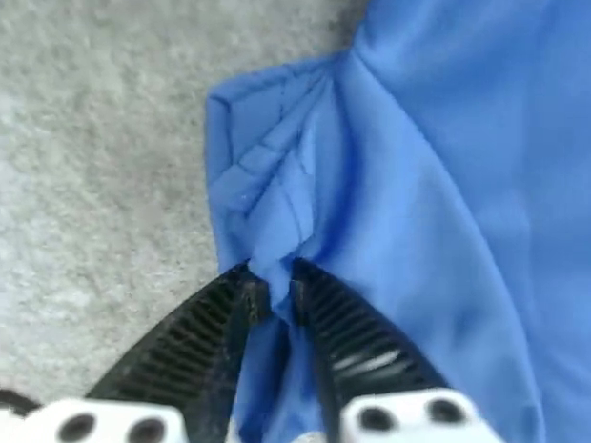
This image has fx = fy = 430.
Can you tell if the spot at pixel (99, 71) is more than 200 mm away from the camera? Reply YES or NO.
NO.

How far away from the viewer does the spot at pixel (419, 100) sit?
90 mm.

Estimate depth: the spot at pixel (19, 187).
108 mm.

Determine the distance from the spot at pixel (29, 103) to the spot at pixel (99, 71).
20 mm.

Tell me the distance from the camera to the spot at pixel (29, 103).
96 mm.

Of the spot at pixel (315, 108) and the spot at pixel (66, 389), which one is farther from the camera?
The spot at pixel (66, 389).

